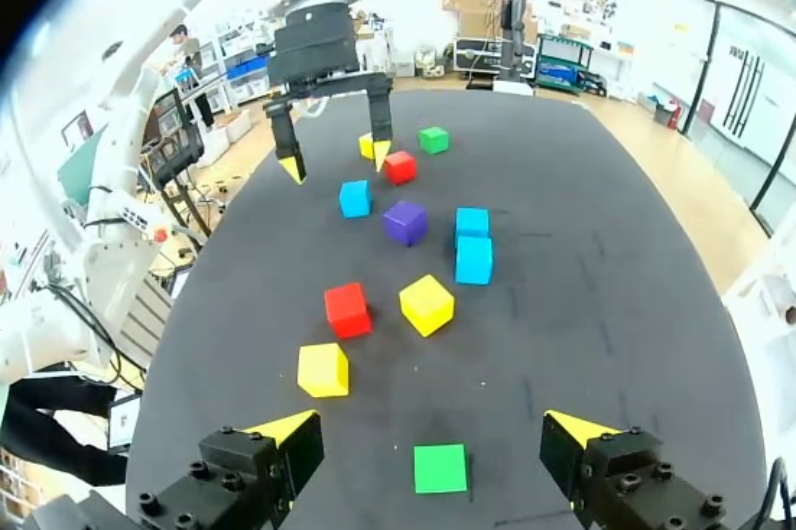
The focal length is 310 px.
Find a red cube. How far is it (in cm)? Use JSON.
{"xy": [344, 303], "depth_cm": 22.7}
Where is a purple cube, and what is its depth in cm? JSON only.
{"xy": [406, 218], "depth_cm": 28.1}
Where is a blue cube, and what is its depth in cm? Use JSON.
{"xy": [473, 250], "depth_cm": 25.8}
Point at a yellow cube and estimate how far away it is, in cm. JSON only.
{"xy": [428, 305], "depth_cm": 22.7}
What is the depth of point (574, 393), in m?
0.218
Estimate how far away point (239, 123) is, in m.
2.189
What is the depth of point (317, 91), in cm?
22.1
